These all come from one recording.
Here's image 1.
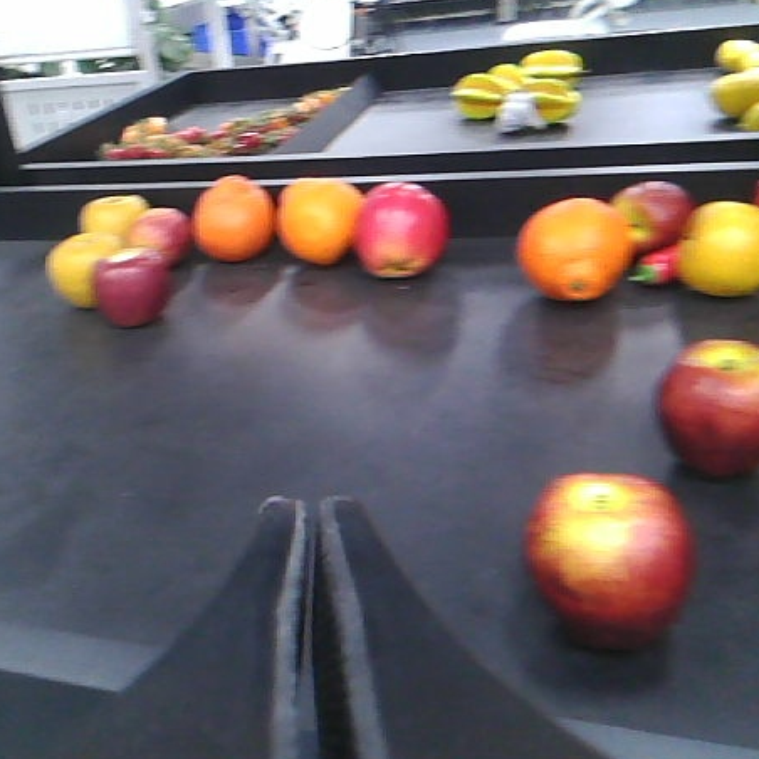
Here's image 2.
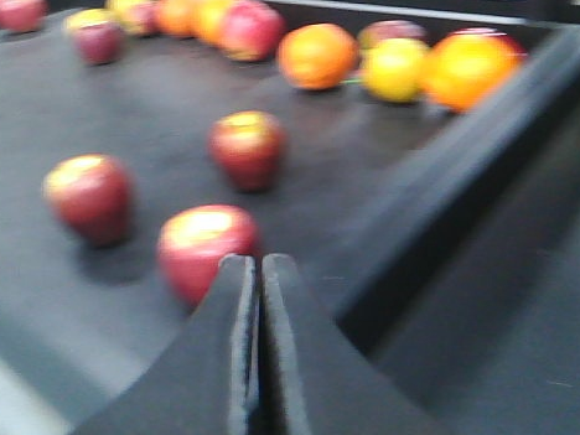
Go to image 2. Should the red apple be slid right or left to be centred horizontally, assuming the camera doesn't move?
right
